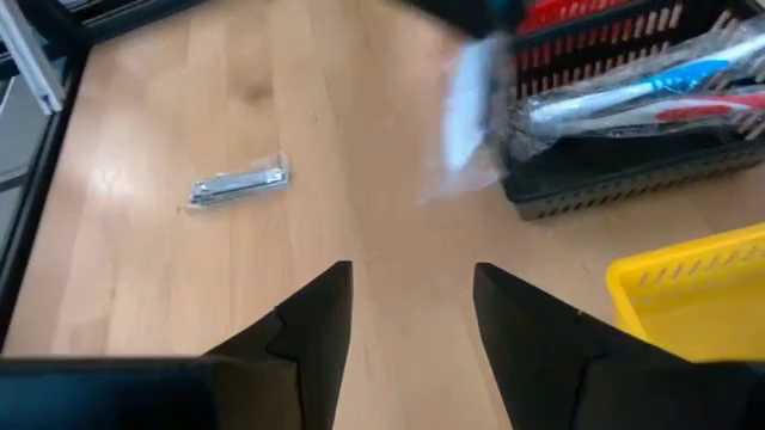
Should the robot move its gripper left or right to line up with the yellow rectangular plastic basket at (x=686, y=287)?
right
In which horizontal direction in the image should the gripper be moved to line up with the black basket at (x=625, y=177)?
right
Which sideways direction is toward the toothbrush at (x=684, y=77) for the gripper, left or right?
right
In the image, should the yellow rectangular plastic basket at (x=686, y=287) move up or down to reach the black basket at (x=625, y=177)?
up
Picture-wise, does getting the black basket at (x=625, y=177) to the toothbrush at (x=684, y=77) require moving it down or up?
up
